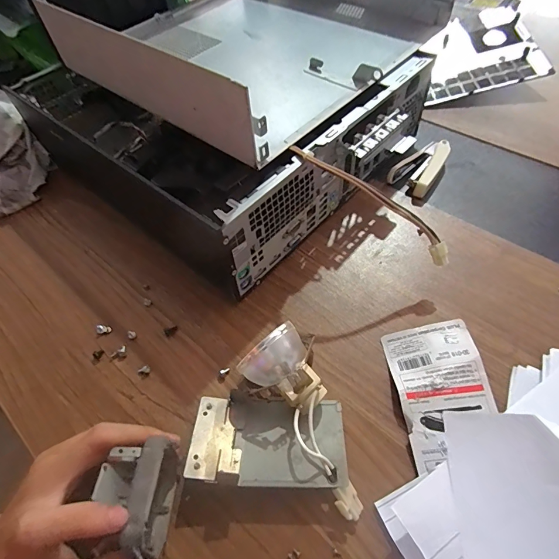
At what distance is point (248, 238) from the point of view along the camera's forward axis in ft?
0.982

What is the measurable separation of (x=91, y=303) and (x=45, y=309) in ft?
0.158

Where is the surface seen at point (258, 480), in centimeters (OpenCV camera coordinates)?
(-1.4, 13.5, 24.2)

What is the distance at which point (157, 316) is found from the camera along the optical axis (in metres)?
0.345

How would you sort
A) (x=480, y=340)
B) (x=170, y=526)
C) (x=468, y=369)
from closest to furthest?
(x=170, y=526) < (x=468, y=369) < (x=480, y=340)

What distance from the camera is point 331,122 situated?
33.7cm

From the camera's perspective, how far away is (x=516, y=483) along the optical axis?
22.1 cm

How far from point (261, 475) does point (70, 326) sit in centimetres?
22.9

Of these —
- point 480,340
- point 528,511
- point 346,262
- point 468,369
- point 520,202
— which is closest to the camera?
point 528,511

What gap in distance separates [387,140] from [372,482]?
0.307 meters

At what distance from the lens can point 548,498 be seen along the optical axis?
0.216 meters

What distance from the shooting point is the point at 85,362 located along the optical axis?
32.0 cm

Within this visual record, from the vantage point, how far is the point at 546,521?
213 mm

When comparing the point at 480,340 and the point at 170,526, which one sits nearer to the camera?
the point at 170,526

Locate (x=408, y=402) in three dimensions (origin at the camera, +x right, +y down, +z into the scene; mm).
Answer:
(97, 93, 273)

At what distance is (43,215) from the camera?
1.421 feet

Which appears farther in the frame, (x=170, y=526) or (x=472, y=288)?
(x=472, y=288)

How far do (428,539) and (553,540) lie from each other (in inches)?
2.82

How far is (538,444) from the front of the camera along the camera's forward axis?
0.224 m

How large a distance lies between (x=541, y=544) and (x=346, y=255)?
257 mm

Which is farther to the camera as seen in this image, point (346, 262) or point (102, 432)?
point (346, 262)

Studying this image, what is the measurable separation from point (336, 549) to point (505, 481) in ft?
0.376

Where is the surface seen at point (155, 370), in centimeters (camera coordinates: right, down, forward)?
(-10.8, 7.9, 31.3)
